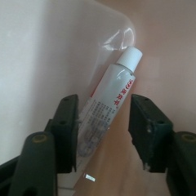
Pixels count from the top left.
Seen from the camera, the white tube seen at <116, 92> lies at a depth of 133 mm.
Measured from the camera, point <8, 7> is 112 mm away.
When point <20, 184> and point <107, 15> are compared by distance to the camera, the closer is point <20, 184>.
